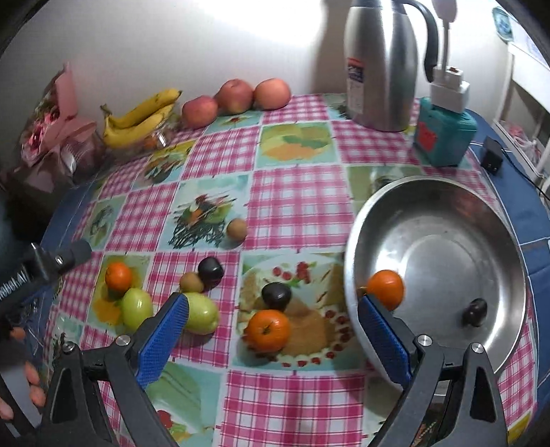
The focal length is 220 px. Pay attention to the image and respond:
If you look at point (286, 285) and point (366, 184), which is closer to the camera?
point (286, 285)

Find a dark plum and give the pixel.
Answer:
[475,312]

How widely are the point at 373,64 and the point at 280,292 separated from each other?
0.32m

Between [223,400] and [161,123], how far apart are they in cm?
45.7

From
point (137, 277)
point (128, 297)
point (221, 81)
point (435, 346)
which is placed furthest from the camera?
point (221, 81)

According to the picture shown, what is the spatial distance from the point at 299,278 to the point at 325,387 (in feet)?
0.34

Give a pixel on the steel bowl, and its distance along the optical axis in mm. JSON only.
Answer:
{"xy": [450, 218], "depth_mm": 196}

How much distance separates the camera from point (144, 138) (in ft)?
1.21

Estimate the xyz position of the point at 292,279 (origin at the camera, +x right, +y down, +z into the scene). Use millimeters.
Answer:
(17, 53, 200)

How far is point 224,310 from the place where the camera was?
19.3 cm

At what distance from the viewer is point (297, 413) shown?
12.7 centimetres

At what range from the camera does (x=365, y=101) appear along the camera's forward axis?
28.1 cm

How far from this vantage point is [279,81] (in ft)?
1.16

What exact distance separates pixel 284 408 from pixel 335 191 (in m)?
0.23

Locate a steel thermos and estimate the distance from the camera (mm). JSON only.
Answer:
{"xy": [381, 62], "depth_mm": 219}

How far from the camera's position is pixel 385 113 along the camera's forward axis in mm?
281

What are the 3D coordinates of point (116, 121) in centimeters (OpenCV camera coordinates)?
(-36.2, -24.1, 36.2)

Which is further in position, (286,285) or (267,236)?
(267,236)

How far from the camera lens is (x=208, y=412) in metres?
0.13

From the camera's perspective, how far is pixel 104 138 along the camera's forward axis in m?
0.36
